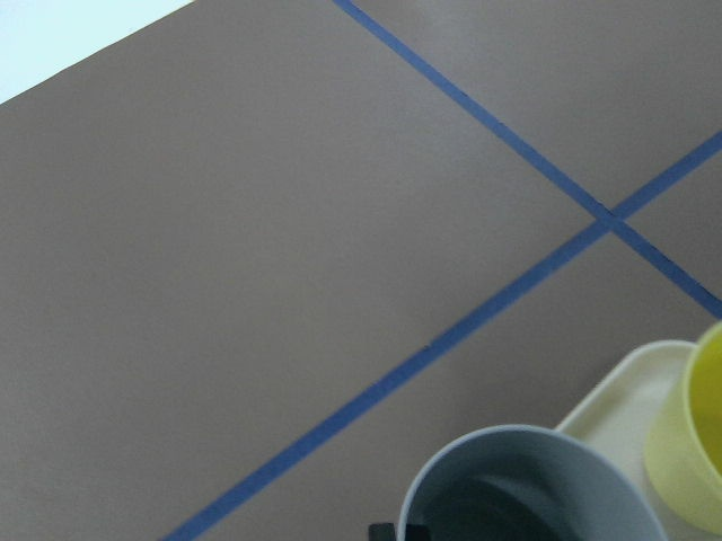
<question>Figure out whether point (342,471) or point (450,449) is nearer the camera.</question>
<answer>point (450,449)</answer>
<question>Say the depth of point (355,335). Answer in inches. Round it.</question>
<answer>12 inches</answer>
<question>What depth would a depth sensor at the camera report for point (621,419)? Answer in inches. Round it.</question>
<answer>10 inches</answer>
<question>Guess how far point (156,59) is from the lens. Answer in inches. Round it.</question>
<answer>19 inches</answer>
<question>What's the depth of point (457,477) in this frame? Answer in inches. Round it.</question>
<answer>8 inches</answer>
